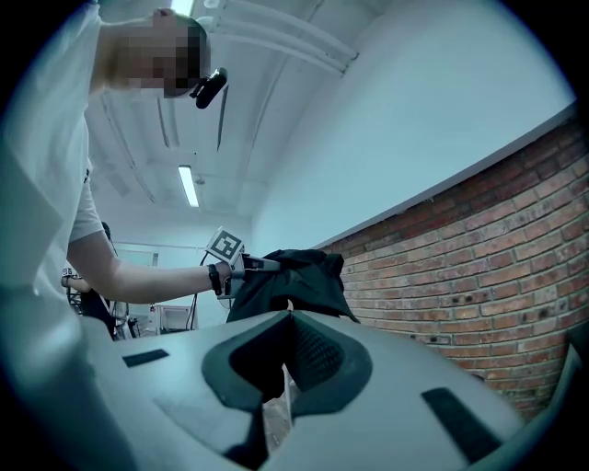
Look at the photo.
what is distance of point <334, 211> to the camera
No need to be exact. 0.90 meters from the camera.
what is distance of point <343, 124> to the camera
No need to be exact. 0.81 meters from the camera.
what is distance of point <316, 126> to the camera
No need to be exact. 1.13 meters from the camera.
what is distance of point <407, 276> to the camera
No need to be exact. 0.56 meters from the camera.
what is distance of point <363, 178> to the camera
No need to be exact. 0.70 meters from the camera.
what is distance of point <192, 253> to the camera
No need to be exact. 2.81 meters from the camera.
